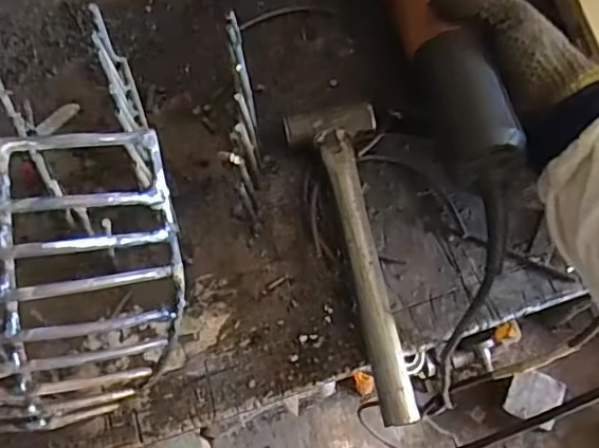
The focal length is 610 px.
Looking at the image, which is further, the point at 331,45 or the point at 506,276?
the point at 331,45

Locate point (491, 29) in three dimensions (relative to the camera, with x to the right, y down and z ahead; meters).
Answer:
(0.132, -0.134, 0.416)

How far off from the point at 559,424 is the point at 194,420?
1047 mm

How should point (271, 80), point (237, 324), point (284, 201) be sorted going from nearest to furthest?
point (237, 324) < point (284, 201) < point (271, 80)

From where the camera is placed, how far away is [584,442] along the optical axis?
3.893 feet

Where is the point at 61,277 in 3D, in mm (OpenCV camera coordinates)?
(-164, 37, 418)

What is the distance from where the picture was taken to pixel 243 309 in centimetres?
43.9

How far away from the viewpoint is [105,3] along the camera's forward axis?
0.550m

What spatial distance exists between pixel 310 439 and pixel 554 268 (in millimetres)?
906

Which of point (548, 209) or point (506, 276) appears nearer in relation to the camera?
point (548, 209)

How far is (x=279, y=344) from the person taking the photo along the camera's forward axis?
1.395 ft

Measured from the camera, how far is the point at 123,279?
0.275 metres

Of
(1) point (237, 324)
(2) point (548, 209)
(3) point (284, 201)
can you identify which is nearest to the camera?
(2) point (548, 209)

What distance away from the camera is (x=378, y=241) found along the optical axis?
1.525 feet

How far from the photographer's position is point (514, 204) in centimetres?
46.3

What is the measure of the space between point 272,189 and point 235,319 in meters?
0.109

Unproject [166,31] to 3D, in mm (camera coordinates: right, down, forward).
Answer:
(-119, -173, 541)

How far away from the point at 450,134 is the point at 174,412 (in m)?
0.266

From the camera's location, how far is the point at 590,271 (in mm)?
350

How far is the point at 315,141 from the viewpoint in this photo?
1.538ft

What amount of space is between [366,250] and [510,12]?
189mm

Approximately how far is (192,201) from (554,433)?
1.068 meters

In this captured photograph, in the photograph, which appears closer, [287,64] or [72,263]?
[72,263]
